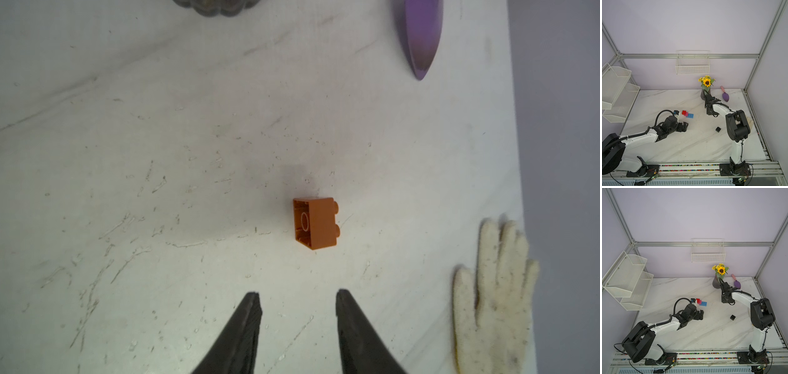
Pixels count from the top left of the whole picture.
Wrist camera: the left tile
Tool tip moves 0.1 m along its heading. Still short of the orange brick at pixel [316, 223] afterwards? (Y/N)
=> N.
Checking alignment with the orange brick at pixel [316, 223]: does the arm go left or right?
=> Right.
